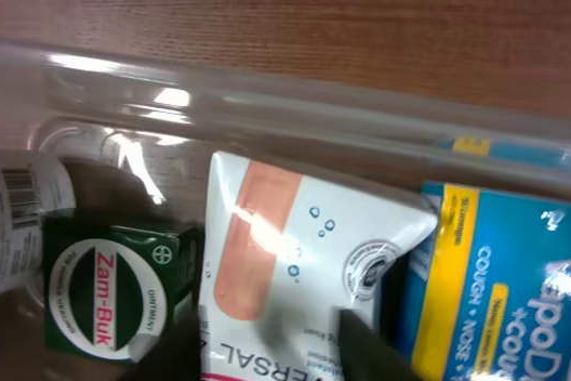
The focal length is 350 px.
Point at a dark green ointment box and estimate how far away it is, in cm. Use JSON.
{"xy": [120, 263], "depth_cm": 14.7}
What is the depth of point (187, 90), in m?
0.17
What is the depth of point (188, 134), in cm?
17.5
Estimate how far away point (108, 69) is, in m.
0.18
